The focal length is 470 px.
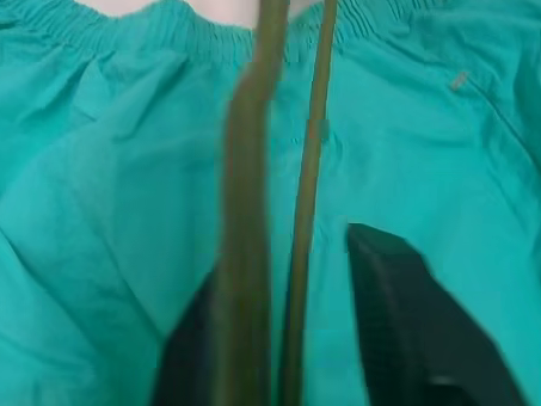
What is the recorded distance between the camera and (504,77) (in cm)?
20.0

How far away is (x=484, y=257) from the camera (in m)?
0.183

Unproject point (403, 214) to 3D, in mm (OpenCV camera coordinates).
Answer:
(51, 4, 180)

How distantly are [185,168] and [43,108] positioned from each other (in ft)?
0.251

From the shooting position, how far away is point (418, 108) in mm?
199

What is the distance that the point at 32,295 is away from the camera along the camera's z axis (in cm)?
15.5

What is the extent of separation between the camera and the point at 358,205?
0.174 meters

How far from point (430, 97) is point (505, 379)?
0.164m

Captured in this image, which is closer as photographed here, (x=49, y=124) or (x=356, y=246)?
(x=356, y=246)

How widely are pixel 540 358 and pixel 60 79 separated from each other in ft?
0.730

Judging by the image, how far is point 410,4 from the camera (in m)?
0.211

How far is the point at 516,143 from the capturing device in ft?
0.647

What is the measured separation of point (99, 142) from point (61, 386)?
83 millimetres

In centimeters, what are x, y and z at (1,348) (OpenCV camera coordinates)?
(-8.6, 4.7, 15.0)

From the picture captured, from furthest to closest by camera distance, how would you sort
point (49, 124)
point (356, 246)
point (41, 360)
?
point (49, 124), point (41, 360), point (356, 246)

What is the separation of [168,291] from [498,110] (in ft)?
0.514

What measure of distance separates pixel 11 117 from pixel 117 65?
1.93 inches

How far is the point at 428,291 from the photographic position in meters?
0.073

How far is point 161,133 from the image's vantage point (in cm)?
17.7

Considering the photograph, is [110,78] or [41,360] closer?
[41,360]

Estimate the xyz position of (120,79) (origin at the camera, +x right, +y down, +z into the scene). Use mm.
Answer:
(-63, -52, 196)

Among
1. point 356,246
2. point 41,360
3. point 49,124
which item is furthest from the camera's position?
point 49,124

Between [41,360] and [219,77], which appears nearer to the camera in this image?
[41,360]
